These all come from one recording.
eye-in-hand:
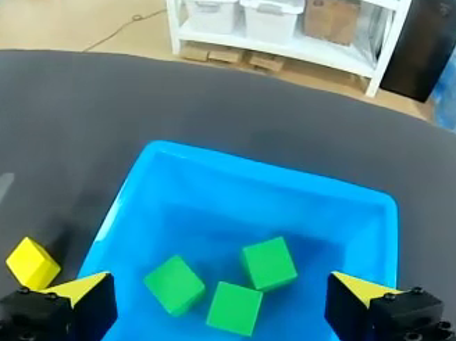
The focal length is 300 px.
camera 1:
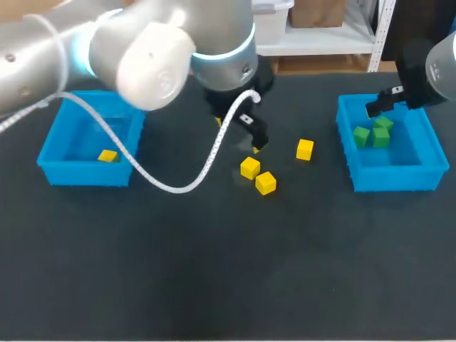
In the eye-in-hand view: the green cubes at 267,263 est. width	3.1 cm
